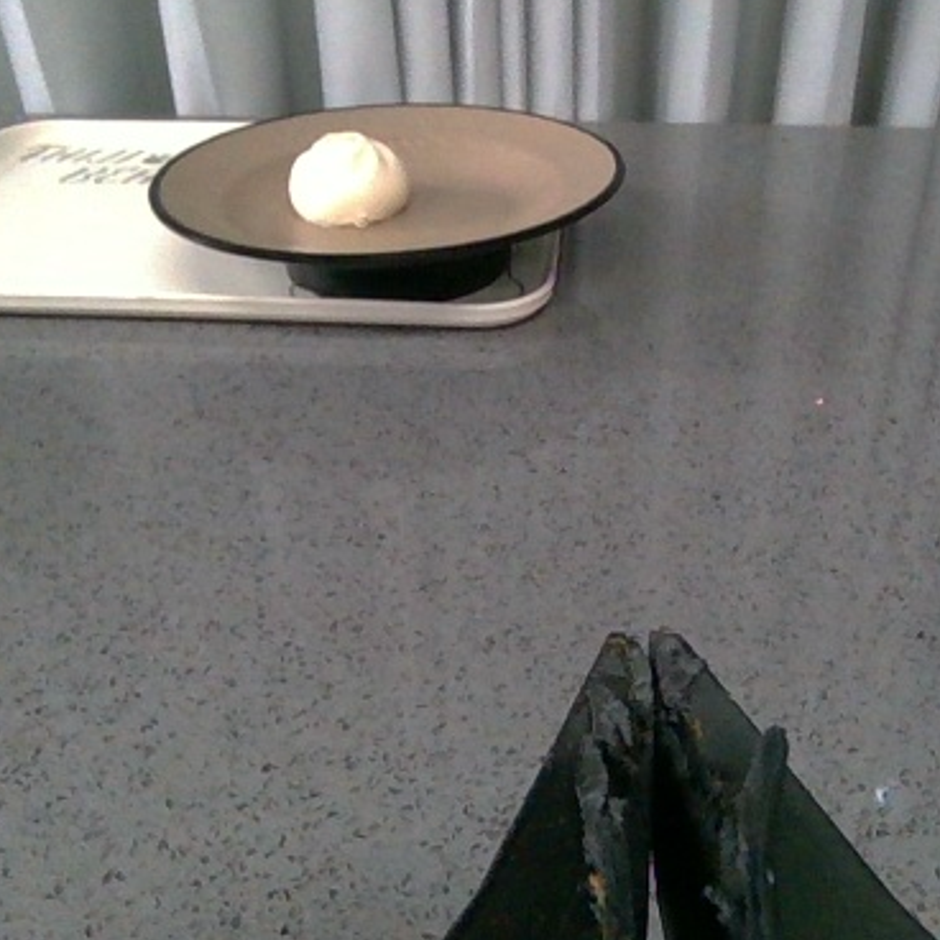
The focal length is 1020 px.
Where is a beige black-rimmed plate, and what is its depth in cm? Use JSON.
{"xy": [499, 177], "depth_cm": 54.7}
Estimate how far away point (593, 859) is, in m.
0.07
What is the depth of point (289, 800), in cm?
24.9
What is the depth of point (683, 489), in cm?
35.9
